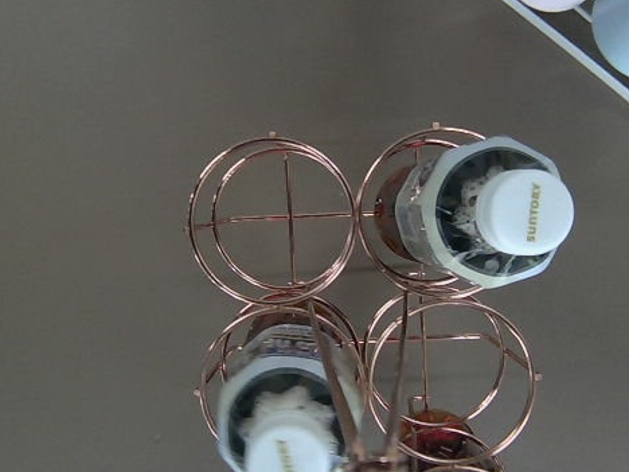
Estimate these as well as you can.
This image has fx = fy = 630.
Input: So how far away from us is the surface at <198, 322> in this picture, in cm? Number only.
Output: 52.0
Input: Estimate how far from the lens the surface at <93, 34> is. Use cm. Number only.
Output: 51.6
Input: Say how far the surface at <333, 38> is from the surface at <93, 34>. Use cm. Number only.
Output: 19.7
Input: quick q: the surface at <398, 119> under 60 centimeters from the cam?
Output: Yes
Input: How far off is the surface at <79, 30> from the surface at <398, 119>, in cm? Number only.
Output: 26.9
